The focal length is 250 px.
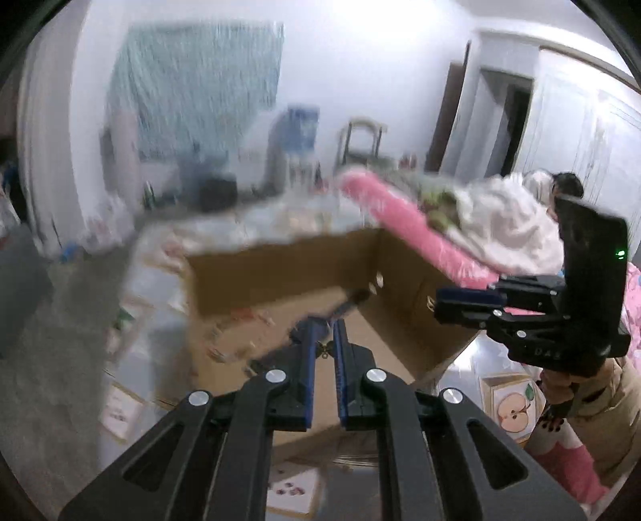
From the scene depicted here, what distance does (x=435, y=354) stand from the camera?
32.7 cm

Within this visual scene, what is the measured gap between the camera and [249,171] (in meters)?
1.864

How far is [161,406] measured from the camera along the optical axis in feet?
0.681

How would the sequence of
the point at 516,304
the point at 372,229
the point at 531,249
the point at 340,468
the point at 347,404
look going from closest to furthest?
1. the point at 347,404
2. the point at 516,304
3. the point at 340,468
4. the point at 372,229
5. the point at 531,249

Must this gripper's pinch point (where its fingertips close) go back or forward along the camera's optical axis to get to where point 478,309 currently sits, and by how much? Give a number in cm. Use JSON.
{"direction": "forward", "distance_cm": 2.4}

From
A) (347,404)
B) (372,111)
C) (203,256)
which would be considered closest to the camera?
(347,404)

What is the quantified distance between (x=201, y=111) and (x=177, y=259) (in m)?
1.622

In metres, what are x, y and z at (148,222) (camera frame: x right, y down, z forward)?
(-1.169, -0.326, 1.348)

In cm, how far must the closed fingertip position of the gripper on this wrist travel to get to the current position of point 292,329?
21.0

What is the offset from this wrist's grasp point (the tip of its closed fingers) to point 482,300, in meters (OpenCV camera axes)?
(0.126, -0.011, 0.031)

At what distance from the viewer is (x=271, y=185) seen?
2017 millimetres

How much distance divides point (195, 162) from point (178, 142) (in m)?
0.230

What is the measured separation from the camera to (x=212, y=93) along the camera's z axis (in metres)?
1.332

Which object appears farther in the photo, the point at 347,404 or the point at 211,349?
the point at 211,349

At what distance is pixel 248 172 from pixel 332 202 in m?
1.484

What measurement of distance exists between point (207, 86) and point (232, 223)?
5.084 feet

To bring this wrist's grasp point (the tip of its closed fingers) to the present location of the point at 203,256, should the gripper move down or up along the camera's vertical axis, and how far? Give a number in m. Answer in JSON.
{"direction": "up", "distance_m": 0.050}

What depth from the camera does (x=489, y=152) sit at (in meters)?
2.609

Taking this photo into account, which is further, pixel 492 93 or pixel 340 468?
pixel 492 93

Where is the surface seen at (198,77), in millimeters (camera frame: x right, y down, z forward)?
(-885, -1383, 1198)

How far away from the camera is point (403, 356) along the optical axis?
321 mm

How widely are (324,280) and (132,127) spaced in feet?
5.815

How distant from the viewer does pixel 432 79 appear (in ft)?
5.910

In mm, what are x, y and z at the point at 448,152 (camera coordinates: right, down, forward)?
(1406, -1295, 2224)

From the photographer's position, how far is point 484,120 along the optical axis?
7.348 feet

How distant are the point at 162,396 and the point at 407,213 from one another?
0.681m

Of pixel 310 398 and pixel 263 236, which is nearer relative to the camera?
pixel 310 398
